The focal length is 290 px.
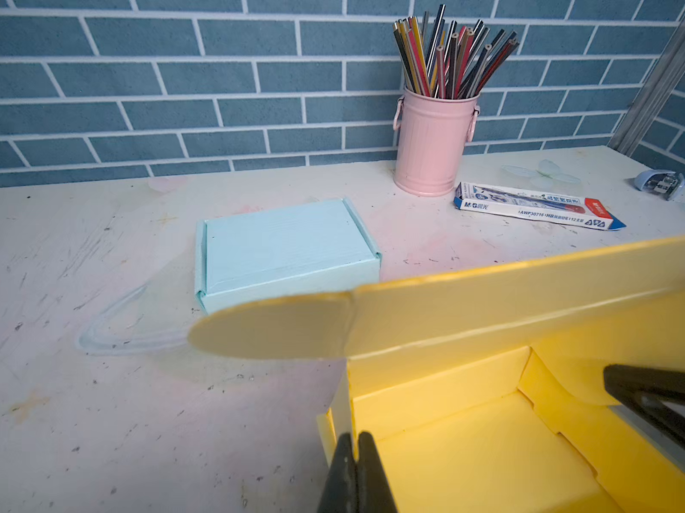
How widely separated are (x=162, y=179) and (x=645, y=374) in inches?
21.38

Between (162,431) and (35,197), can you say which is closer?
(162,431)

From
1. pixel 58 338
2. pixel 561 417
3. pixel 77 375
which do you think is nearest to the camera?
pixel 561 417

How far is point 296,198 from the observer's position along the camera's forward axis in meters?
0.413

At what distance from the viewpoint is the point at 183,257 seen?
0.324 m

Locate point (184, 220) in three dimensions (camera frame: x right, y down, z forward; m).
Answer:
(-0.198, -0.041, 0.375)

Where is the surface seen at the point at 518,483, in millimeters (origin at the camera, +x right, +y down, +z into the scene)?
(108, 130, 162)

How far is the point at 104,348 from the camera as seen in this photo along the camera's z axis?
0.240 meters

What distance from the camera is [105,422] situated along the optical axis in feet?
0.647

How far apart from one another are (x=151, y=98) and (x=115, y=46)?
0.186 ft

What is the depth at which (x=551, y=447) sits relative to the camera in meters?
0.177

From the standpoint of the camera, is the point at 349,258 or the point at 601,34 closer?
the point at 349,258

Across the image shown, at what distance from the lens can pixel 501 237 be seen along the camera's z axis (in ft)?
1.145

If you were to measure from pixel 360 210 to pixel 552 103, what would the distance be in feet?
1.457

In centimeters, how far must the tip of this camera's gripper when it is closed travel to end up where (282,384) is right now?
13.8

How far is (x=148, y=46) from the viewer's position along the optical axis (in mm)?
400

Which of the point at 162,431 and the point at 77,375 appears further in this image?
the point at 77,375

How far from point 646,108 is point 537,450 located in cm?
70.9

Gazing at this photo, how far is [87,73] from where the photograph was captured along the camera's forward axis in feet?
1.329

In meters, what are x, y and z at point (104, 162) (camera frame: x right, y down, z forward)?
(-0.364, -0.134, 0.470)

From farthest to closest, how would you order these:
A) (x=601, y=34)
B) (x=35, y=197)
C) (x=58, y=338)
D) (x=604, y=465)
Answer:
1. (x=601, y=34)
2. (x=35, y=197)
3. (x=58, y=338)
4. (x=604, y=465)

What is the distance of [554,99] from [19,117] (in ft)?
2.730

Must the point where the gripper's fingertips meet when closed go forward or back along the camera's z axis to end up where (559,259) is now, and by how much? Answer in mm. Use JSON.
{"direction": "back", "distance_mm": 19}

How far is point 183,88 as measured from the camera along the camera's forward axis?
431mm

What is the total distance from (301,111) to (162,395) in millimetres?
408

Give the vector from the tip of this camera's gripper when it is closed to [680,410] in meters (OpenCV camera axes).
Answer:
(0.138, 0.001, 0.020)

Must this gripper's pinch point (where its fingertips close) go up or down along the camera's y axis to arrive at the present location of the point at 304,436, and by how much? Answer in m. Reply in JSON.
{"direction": "down", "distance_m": 0.055}
